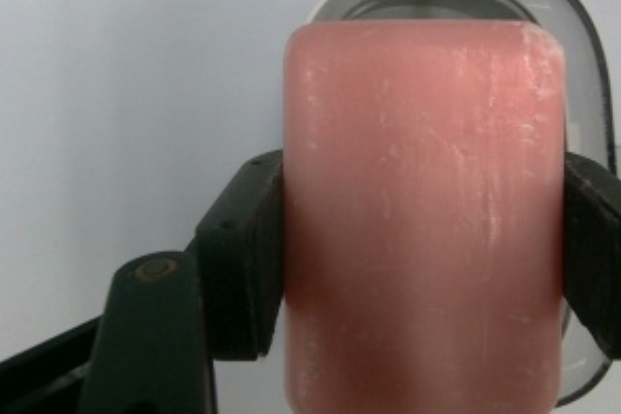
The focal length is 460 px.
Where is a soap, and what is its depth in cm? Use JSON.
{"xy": [425, 98], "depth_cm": 8.0}
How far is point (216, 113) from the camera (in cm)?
17.2
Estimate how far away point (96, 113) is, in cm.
16.8
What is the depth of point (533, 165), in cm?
8.2
